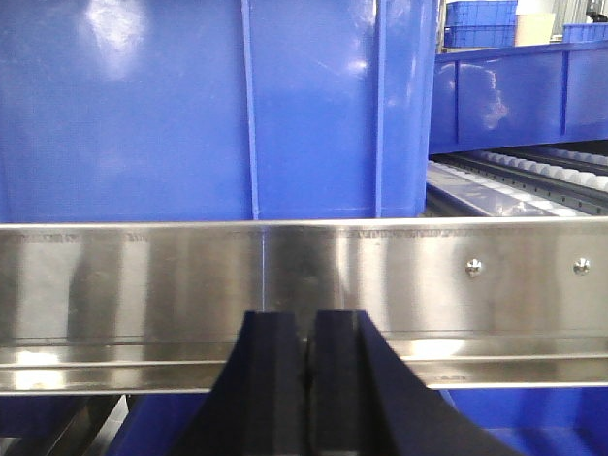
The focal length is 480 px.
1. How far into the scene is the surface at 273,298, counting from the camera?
262 millimeters
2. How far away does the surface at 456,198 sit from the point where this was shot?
323 millimeters
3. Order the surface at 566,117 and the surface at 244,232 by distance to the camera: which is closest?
The surface at 244,232
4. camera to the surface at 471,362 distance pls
275 millimeters
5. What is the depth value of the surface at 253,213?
274 millimeters
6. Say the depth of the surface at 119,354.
269 millimeters
